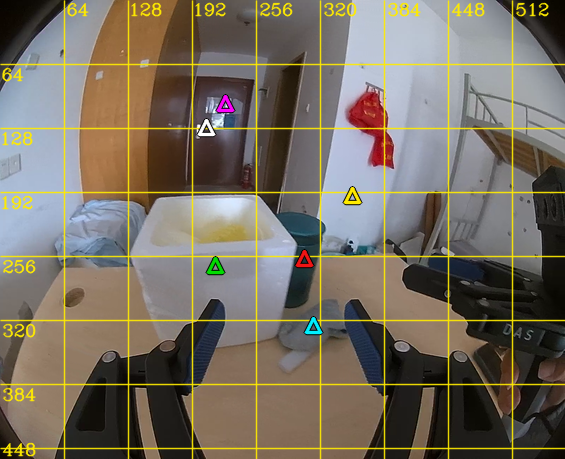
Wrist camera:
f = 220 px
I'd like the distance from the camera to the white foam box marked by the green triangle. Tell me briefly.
Roughly 20.8 centimetres from the viewpoint.

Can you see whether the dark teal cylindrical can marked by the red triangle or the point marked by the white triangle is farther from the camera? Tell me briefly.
The point marked by the white triangle, by depth.

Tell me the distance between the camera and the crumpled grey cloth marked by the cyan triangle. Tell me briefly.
30.8 centimetres from the camera.

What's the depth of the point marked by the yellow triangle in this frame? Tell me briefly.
Roughly 170.8 centimetres.

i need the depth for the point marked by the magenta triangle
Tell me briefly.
313.3 centimetres, roughly.

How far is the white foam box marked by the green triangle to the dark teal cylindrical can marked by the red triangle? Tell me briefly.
Somewhere around 15.8 centimetres.

